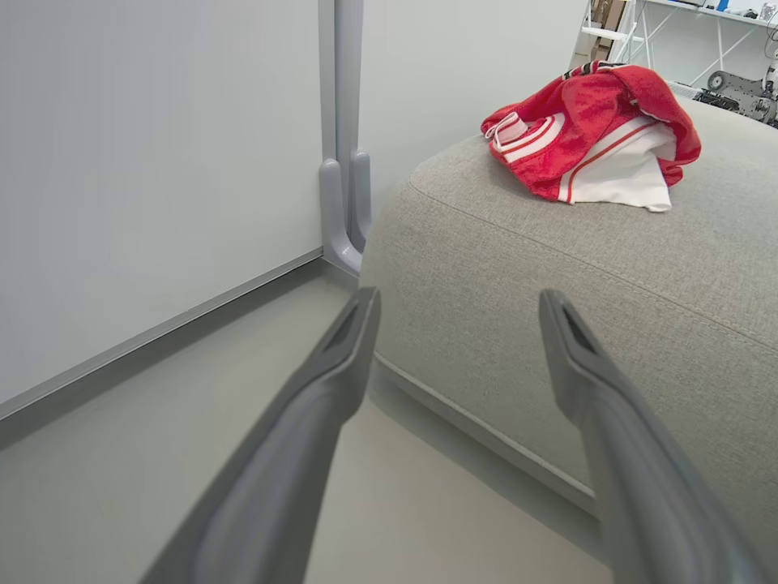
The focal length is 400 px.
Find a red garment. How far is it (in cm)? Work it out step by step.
Position in the image: (607, 106)
Endpoints: (587, 200), (595, 61)
Size in pixels = sqrt((595 - 587)^2 + (200 - 61)^2) = 139 px
True size ≈ 12.2 cm
Distance = focal length * true size / size in pixels = 400 * 12.2 / 139 = 35.1 cm
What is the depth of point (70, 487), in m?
0.409
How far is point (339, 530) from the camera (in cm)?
42.7
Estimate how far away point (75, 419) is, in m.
0.468
